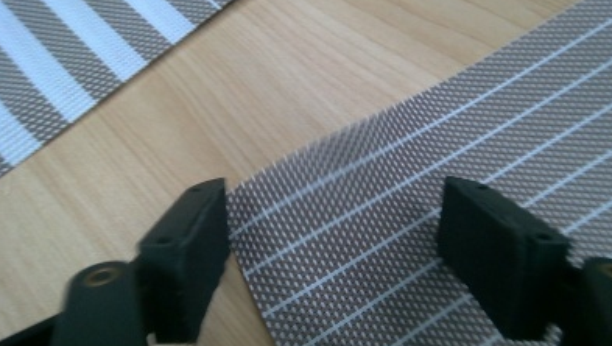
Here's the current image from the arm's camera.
Which of these is closer to the viewer: the spot at 215,225 or the spot at 30,273? Answer in a sentence.

Of the spot at 215,225 and the spot at 30,273, nearest the camera position is the spot at 215,225.

Along the viewing direction, how far away is the spot at 457,52? Answer in a sentence.

Looking through the camera, the spot at 457,52 is about 5 inches away.

the depth at the spot at 385,109? Answer in a sentence.

The spot at 385,109 lies at roughly 5 inches from the camera.

distance camera the spot at 279,195
Use a full sentence.

The camera's distance to the spot at 279,195 comes out to 4 inches.

